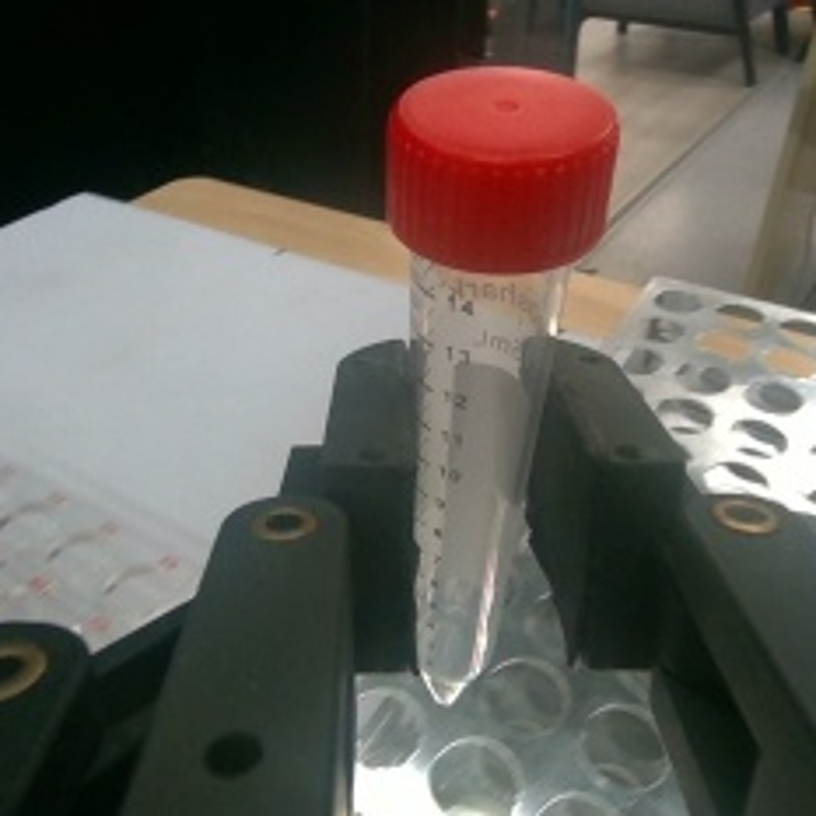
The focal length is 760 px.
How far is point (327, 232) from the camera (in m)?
0.567
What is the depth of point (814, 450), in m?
0.235
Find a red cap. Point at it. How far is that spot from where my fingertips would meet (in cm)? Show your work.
Where the fingertips would meet: pixel (476, 457), depth ≈ 11.2 cm
Red cap: pixel (502, 134), depth ≈ 5.8 cm
Forward = object depth - fingertip depth = 5.8 - 11.2 = -5.4 cm
Right of the fingertips ≈ -0.2 cm
Down from the fingertips ≈ -2.8 cm
Distance = √(forward² + right² + down²) = √((-5.4)² + (-0.2)² + (-2.8)²) = 6.1 cm
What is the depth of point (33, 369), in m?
0.408
